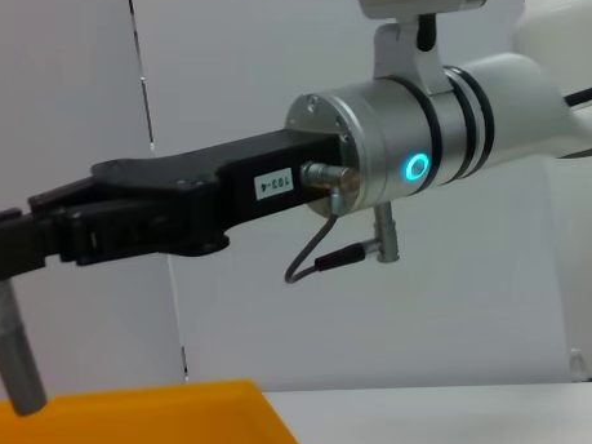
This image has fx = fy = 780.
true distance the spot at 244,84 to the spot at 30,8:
22 cm
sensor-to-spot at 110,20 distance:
79 cm
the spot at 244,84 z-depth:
81 cm
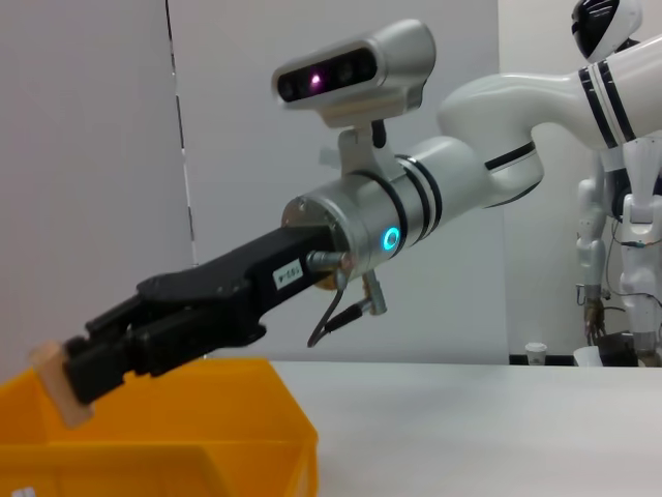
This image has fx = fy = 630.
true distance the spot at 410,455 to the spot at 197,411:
20 cm
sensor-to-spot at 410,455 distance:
55 cm
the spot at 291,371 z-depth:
78 cm
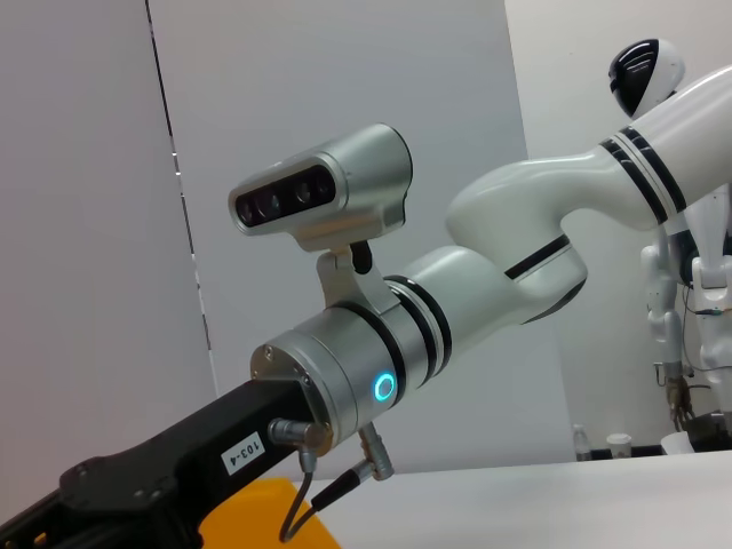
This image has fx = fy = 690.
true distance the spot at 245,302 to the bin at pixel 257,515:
39 cm
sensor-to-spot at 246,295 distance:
81 cm
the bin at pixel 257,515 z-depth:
44 cm
